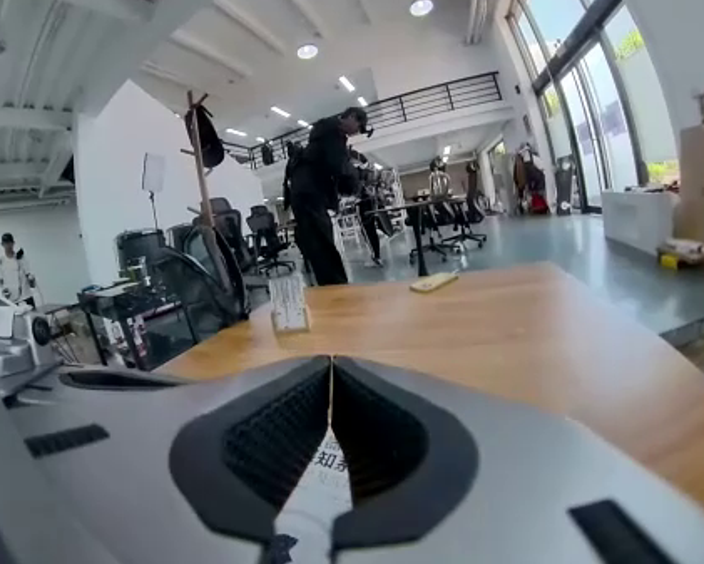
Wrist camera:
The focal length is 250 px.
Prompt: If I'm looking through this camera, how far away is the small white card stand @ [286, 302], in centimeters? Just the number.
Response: 65.6

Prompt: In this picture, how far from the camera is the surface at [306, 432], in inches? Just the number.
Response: 3.6

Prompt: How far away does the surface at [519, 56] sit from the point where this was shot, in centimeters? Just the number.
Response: 321.1

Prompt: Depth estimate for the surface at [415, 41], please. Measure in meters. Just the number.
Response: 4.084

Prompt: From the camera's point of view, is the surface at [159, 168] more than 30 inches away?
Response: Yep.

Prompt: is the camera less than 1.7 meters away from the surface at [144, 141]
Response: Nope.

